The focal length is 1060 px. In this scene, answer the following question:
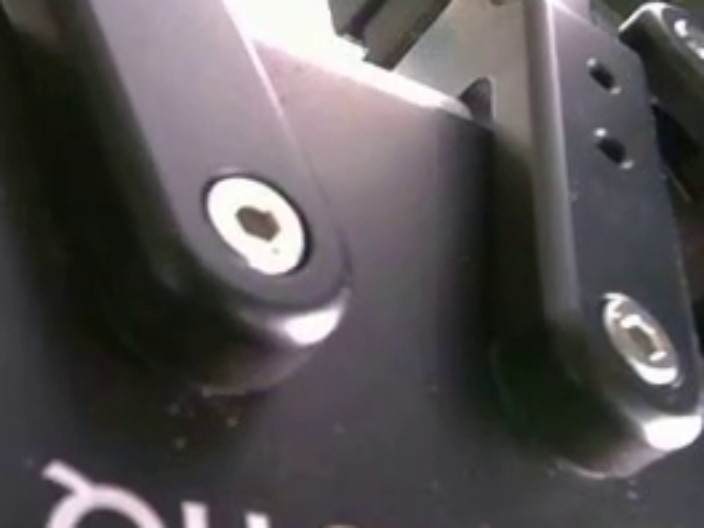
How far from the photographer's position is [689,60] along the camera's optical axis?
0.485ft

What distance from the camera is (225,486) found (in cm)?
7.1

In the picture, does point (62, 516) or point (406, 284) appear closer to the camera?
point (62, 516)

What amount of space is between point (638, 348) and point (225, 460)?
4.0cm

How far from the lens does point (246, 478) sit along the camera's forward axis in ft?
0.238

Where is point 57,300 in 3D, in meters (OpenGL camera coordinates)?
(-0.021, -0.003, -0.073)

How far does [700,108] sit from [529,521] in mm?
79

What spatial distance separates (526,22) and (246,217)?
0.058 m

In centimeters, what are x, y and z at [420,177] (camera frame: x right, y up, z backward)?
(0.6, 0.8, -10.4)

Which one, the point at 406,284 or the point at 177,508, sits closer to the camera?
the point at 177,508

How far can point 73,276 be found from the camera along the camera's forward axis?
75 millimetres

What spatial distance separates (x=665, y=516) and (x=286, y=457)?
38mm

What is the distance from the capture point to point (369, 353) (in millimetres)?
86

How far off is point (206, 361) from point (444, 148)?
45mm

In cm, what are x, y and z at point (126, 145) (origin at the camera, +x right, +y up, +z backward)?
(-1.6, 0.8, -7.4)

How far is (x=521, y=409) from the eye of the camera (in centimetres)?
9.2

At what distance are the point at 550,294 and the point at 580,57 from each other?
0.039m

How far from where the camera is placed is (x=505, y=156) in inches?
4.41

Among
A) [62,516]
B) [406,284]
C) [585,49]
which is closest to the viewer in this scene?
[62,516]

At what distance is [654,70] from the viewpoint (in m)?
0.149

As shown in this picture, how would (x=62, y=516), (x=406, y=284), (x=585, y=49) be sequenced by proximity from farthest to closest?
(x=585, y=49) → (x=406, y=284) → (x=62, y=516)

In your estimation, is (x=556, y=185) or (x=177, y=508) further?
(x=556, y=185)

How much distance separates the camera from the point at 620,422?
8.9cm
